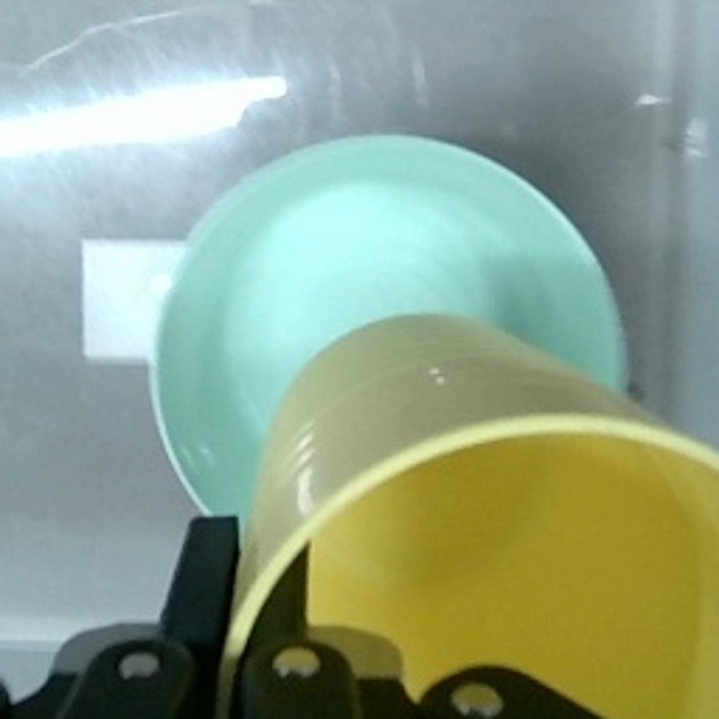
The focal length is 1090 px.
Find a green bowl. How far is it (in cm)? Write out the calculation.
Pixel: (355, 231)
Endpoints: (152, 370), (577, 232)
Apparent size = sqrt((577 - 152)**2 + (370 - 232)**2) = 447 px
Physical size ~ 12.3 cm
Distance from the camera = focal length * physical size / apparent size = 1090 * 12.3 / 447 = 30.0 cm
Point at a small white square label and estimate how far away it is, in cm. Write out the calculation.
Pixel: (124, 285)
Endpoints: (133, 242), (133, 360)
Apparent size = 360 - 242 = 118 px
Physical size ~ 3.5 cm
Distance from the camera = focal length * physical size / apparent size = 1090 * 3.5 / 118 = 32.3 cm
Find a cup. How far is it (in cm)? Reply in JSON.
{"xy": [492, 512], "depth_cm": 21.8}
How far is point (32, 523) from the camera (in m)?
0.332
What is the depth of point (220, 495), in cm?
31.8
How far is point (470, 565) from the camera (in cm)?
21.5
